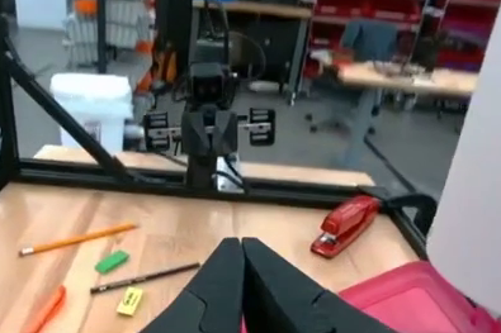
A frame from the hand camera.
Q: lateral offset of the yellow eraser at [133, 295] from the end effector's fingertips. Tell me briefly.
Answer:
For the yellow eraser at [133, 295]: 0.096 meters left.
What's the camera's distance to the yellow eraser at [133, 295]? Tell me briefly.
Answer:
About 0.529 meters from the camera.
Up-down offset from the TCP line to the yellow eraser at [133, 295], per the wrist camera? Answer in a sentence.
Answer:
The yellow eraser at [133, 295] is 0.265 meters down.
